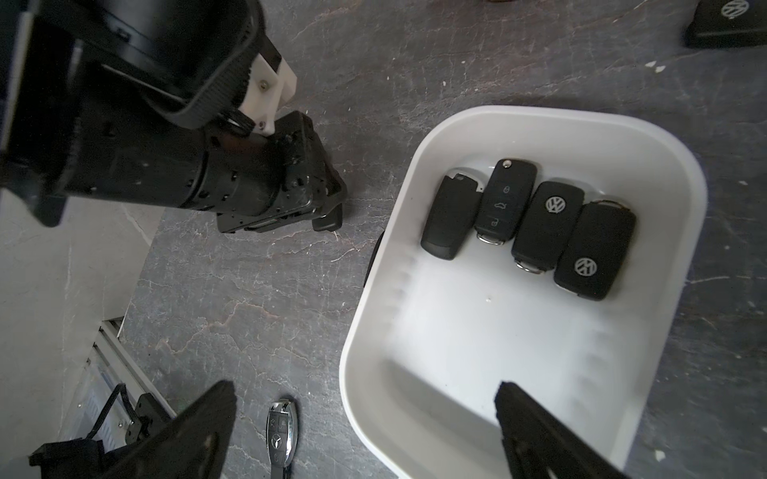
Prompt: I need the distance between the fingertips and the box seen at (477,332).
Response: 6.3 inches

